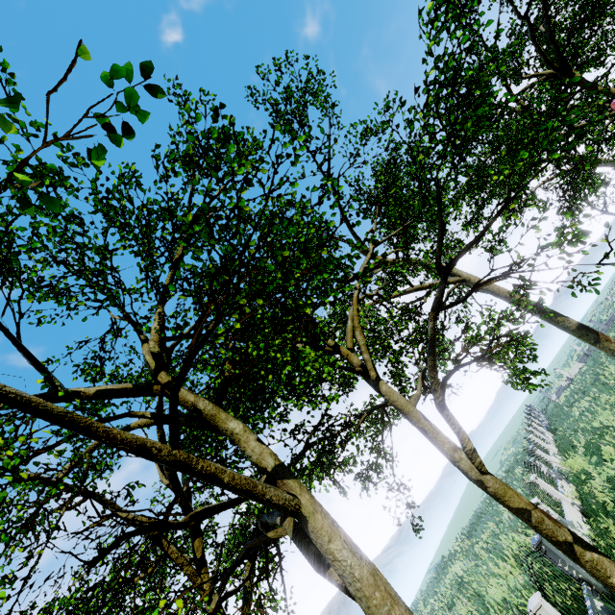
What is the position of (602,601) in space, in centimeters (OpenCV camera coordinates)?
(845, 839, 879)

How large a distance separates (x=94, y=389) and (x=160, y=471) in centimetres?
777

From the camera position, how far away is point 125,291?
6637 millimetres

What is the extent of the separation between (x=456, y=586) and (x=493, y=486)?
23.8 metres

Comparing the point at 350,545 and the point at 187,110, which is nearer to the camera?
the point at 187,110

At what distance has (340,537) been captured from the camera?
16.6 feet

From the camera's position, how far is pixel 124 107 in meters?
2.40

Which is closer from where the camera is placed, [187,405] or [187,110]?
[187,110]

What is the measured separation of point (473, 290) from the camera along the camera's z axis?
702 centimetres

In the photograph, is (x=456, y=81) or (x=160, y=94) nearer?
(x=160, y=94)

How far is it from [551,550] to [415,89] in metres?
13.7

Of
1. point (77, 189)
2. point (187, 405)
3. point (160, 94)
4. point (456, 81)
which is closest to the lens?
point (160, 94)

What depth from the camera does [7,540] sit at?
5.27m

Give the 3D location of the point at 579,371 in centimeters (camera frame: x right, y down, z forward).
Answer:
(3162, 742, 3569)

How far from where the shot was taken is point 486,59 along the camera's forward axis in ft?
19.5

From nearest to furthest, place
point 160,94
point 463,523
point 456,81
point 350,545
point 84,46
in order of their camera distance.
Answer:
1. point 84,46
2. point 160,94
3. point 350,545
4. point 456,81
5. point 463,523

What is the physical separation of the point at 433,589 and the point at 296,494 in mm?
41299

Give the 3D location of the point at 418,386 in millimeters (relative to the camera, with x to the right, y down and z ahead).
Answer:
(3477, 2483, 9633)

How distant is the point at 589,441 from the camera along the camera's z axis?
713 inches

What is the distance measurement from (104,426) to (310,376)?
4.32 metres

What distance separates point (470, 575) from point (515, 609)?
11188 millimetres

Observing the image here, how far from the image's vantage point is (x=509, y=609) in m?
13.1

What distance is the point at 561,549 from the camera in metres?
6.78
